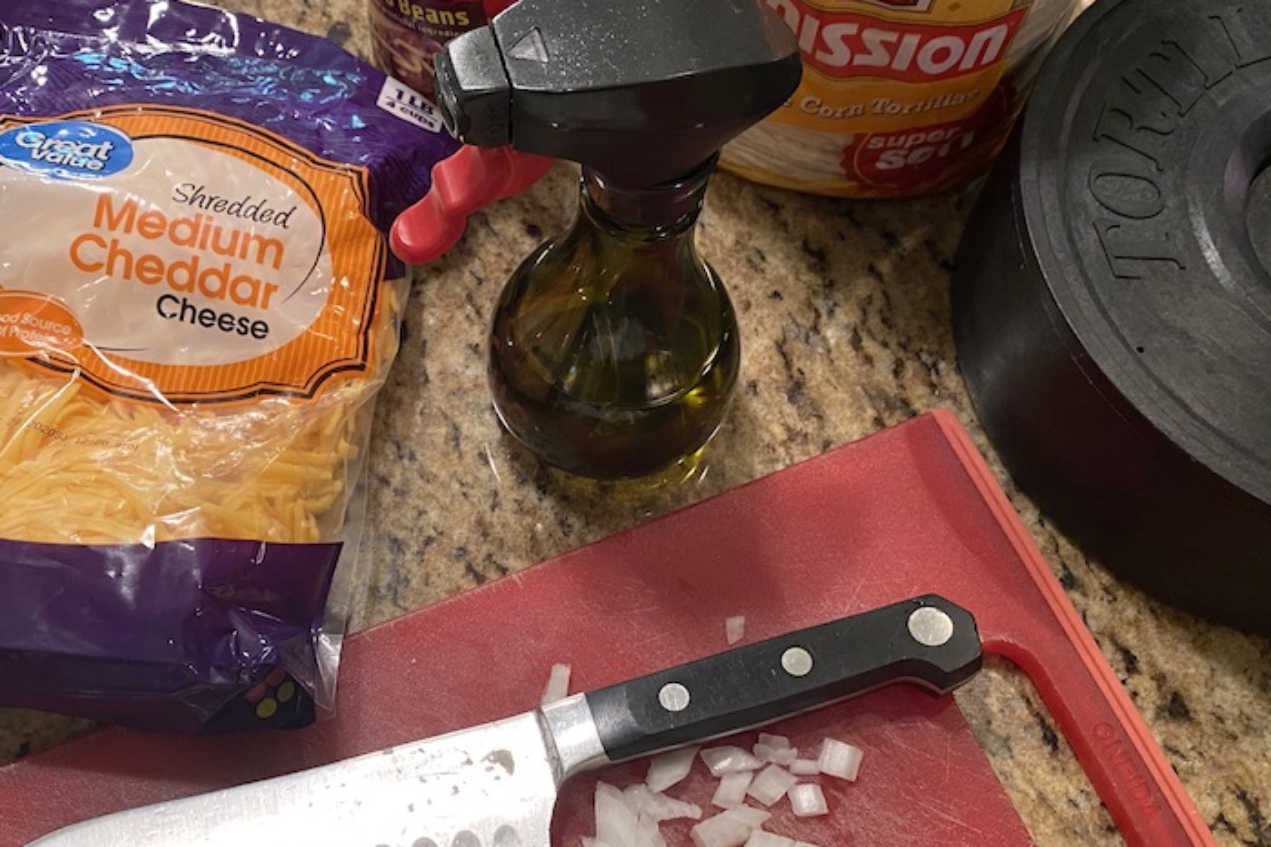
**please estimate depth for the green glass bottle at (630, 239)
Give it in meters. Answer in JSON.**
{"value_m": 0.525}

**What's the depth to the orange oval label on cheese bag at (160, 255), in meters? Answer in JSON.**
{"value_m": 0.585}

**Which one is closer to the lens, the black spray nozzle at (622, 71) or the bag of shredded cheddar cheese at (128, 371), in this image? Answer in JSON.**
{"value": "black spray nozzle"}

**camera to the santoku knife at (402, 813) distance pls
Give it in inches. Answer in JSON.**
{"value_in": 21.6}

